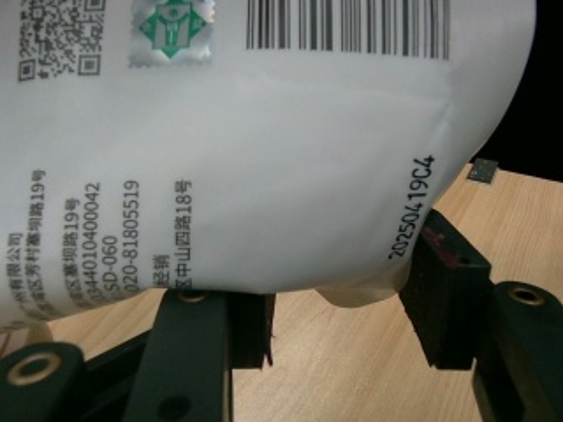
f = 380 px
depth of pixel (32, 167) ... 6.5 cm
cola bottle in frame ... NO
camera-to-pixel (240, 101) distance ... 6.2 cm
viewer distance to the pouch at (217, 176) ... 6.1 cm
